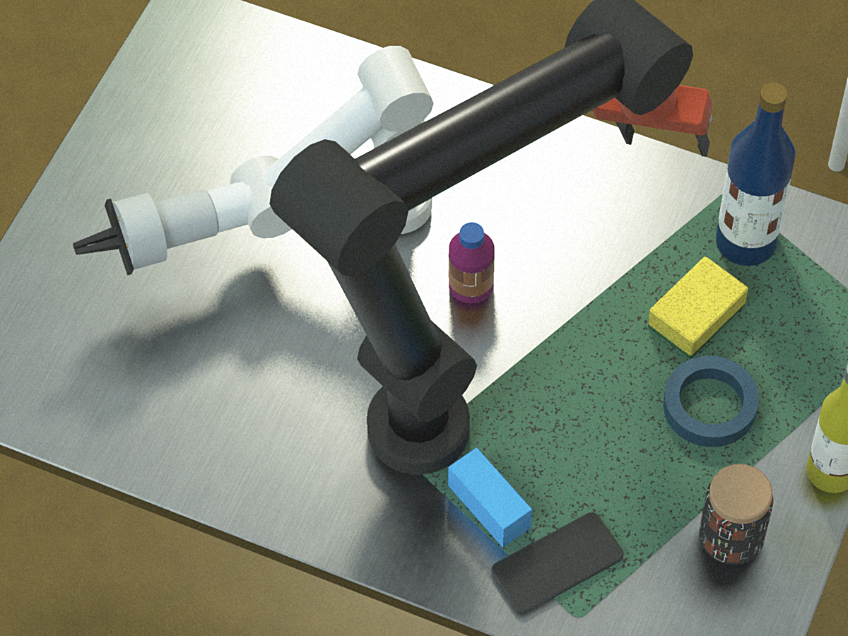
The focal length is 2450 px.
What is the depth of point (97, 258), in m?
3.018
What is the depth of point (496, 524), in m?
2.776
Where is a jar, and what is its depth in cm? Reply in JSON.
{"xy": [735, 514], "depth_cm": 269.6}
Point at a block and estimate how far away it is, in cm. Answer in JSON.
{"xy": [490, 497], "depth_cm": 278.5}
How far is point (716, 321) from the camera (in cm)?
292.2
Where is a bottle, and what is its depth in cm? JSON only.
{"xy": [757, 184], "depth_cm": 285.5}
